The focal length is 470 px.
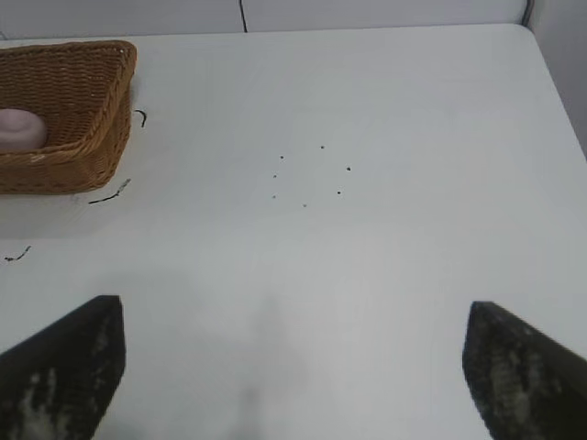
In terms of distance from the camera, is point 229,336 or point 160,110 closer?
point 229,336

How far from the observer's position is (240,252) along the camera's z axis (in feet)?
1.198

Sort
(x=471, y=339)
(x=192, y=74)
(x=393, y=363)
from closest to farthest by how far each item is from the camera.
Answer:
(x=471, y=339), (x=393, y=363), (x=192, y=74)

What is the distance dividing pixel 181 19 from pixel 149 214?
33.8 centimetres

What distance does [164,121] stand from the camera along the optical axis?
1.623 feet

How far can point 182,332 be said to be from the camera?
318mm

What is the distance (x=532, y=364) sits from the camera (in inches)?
3.65

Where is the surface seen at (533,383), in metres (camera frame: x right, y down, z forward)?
(0.046, 0.034, 0.093)

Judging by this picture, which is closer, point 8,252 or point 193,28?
point 8,252

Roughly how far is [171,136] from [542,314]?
0.361m

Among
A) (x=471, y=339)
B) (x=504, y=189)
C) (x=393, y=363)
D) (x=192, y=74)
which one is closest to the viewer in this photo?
(x=471, y=339)

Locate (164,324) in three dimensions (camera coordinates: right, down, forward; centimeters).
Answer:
(-9.0, 7.9, 32.3)

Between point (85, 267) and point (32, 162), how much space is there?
95 mm

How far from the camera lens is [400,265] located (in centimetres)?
34.8

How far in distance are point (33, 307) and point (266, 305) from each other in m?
0.166

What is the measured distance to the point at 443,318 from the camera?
1.037 ft

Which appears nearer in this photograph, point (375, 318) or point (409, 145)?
point (375, 318)

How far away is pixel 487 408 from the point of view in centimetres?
11.1

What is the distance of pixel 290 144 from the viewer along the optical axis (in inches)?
17.96

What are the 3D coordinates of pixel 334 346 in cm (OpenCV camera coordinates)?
(2.5, 8.9, 30.6)

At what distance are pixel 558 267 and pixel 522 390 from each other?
0.281 meters

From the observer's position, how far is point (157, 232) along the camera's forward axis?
15.14 inches

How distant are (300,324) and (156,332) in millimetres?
97
